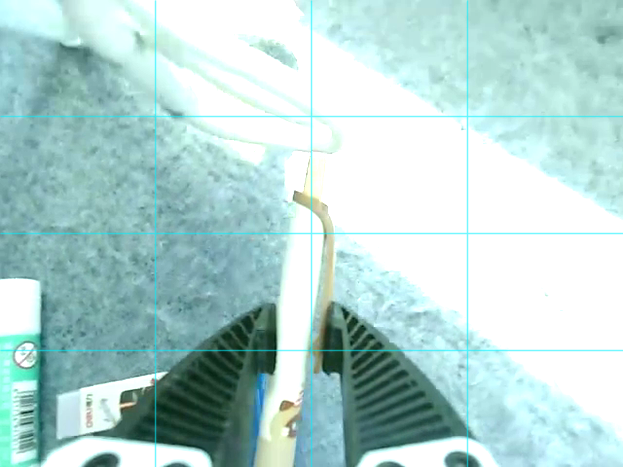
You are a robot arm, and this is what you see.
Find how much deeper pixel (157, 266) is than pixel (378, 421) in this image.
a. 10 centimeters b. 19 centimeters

a

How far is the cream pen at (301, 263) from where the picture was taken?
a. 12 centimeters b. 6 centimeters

a

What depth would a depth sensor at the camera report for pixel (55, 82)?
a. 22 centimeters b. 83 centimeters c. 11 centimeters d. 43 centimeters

a

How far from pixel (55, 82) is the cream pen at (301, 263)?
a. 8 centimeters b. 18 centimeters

b

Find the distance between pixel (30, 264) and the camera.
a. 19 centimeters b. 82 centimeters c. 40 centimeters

a

